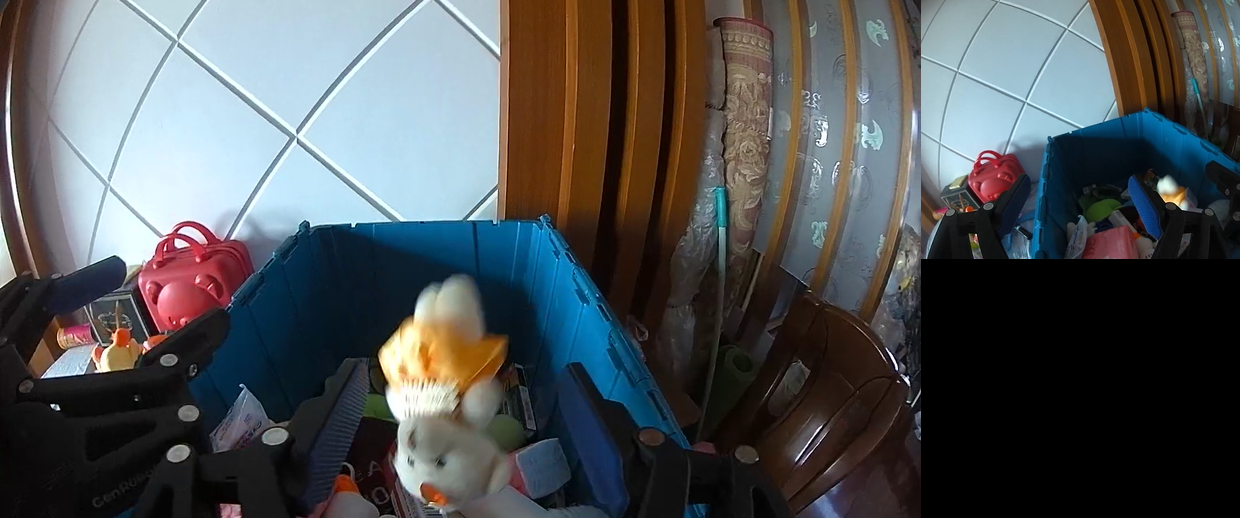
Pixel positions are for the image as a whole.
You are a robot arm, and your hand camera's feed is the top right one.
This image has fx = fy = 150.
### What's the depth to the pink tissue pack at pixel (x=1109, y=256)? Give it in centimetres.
Around 14.3 cm.

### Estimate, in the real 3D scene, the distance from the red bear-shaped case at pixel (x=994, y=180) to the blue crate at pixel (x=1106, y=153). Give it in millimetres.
Around 507 mm.

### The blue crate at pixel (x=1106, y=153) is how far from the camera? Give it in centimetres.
Around 57.3 cm.

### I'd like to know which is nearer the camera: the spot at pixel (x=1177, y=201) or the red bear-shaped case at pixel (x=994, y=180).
The spot at pixel (x=1177, y=201).

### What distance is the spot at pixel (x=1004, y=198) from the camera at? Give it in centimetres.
Around 7.6 cm.

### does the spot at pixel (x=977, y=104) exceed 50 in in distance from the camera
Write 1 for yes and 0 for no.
0

